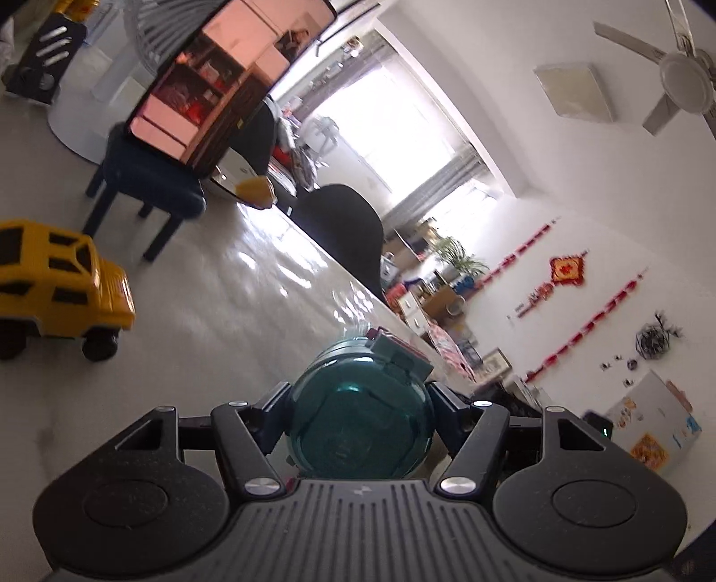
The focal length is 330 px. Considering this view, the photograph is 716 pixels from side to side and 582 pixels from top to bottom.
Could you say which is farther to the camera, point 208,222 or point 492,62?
point 492,62

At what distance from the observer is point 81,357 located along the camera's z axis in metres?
0.127

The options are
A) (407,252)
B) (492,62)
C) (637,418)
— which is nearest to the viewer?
(637,418)

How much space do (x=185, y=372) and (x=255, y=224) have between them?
349mm

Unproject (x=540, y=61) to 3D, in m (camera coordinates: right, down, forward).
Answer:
(1.352, -1.899, 1.783)

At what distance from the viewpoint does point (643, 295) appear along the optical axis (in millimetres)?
1995

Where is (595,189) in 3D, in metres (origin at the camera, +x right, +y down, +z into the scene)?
(2.194, -1.122, 2.478)

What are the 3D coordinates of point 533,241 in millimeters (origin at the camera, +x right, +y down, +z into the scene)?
(1807, -700, 3233)

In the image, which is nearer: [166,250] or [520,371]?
[166,250]

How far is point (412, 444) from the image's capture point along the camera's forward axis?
0.379ft

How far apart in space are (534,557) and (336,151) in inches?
192.95

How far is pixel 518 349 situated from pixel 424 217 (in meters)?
2.809

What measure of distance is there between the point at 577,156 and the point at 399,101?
8.875ft

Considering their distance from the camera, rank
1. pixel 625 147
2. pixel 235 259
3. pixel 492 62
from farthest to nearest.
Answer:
pixel 492 62 → pixel 625 147 → pixel 235 259

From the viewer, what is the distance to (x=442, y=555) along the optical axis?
1.72 inches

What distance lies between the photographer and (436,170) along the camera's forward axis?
4.575 m

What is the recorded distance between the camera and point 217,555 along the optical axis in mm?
41

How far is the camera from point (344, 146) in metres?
4.343

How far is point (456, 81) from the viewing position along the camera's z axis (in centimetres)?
313.9

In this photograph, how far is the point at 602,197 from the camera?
2473 millimetres

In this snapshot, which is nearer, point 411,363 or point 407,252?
point 411,363

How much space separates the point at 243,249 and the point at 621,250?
3189 mm

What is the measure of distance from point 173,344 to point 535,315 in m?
3.049
